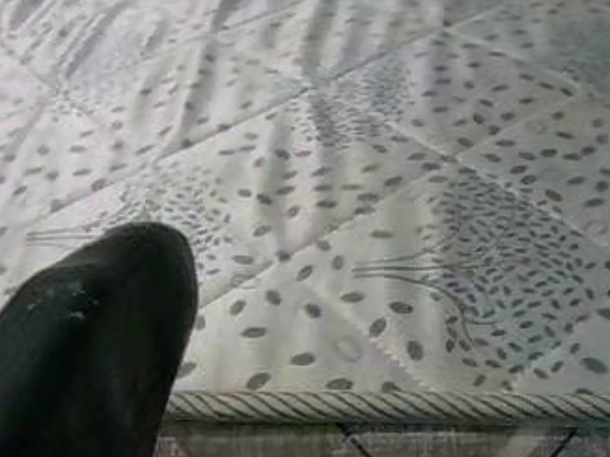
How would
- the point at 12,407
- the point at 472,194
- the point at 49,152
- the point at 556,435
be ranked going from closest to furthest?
the point at 12,407
the point at 556,435
the point at 472,194
the point at 49,152

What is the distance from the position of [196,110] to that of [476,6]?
189 mm

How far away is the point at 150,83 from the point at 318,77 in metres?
0.09

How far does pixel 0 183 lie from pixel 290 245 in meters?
0.15

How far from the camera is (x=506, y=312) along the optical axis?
0.862 ft

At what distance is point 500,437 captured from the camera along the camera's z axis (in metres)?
0.23

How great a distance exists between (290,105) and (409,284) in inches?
5.75

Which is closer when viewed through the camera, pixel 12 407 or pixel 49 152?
pixel 12 407

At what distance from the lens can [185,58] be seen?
0.44 meters

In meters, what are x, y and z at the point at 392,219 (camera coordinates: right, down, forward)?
(0.036, -0.004, 0.309)

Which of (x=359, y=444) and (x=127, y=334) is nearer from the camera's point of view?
(x=127, y=334)

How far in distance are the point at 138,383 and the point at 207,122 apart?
1.018ft

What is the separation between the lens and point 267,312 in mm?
279

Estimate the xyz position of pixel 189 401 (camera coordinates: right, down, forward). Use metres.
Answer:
(-0.037, 0.056, 0.250)

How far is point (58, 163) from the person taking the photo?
0.38 meters

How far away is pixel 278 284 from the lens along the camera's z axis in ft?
0.95

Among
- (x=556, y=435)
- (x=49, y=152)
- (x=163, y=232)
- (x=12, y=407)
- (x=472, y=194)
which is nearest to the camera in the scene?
(x=12, y=407)

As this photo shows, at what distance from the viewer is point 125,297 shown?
0.08 meters

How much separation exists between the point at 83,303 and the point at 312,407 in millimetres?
175

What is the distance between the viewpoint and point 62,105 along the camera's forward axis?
420 mm

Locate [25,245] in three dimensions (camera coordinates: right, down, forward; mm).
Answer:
(-115, 7, 330)

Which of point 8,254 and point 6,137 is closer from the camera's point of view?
point 8,254

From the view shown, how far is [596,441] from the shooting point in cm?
22.8
